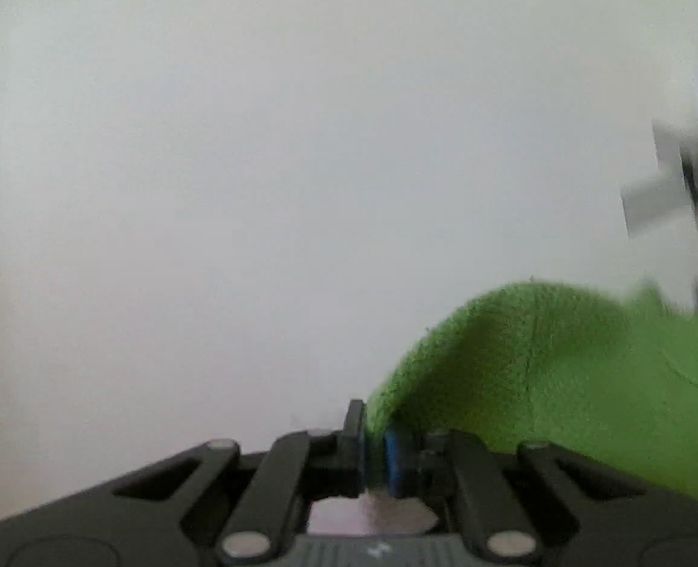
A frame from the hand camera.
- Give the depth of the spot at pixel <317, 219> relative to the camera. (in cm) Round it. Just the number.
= 39
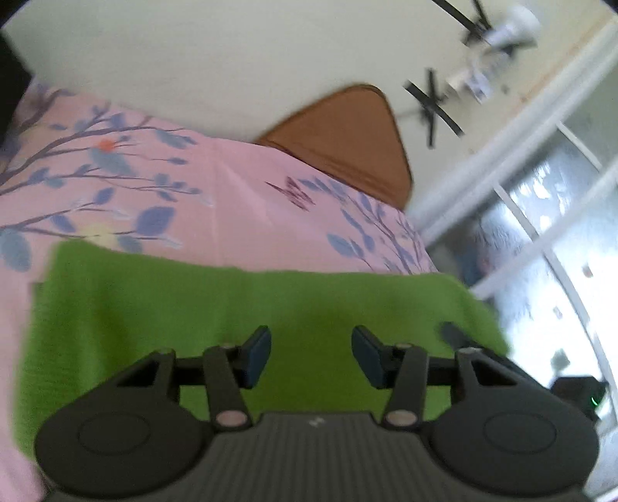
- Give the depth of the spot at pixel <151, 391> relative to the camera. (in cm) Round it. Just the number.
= 6
